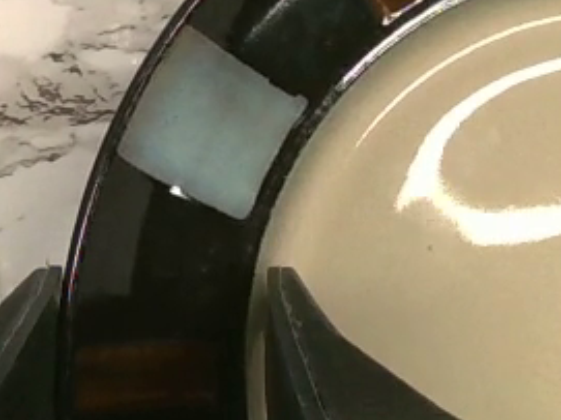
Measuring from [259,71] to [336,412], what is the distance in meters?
0.083

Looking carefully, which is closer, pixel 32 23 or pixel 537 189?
pixel 537 189

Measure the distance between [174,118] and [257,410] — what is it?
56 mm

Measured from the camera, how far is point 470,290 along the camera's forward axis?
6.38 inches

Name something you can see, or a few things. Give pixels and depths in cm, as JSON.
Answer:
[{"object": "stripe-rimmed plate", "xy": [526, 203], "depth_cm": 16.5}]

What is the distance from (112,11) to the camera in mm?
206

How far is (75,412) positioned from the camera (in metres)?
0.129

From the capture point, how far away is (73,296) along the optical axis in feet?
0.433

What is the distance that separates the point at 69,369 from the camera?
0.425ft

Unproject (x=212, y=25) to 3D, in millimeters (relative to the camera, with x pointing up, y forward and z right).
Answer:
(33, 146, -13)

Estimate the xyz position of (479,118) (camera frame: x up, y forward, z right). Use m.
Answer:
(0.018, 0.165, 0.039)

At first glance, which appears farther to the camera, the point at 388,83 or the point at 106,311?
the point at 388,83

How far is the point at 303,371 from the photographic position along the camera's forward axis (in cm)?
9.6

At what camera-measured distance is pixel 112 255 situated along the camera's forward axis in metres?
0.137

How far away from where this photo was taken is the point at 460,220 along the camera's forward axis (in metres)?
0.164

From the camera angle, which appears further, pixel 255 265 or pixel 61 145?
pixel 61 145

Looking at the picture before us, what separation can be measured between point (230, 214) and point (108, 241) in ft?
0.081
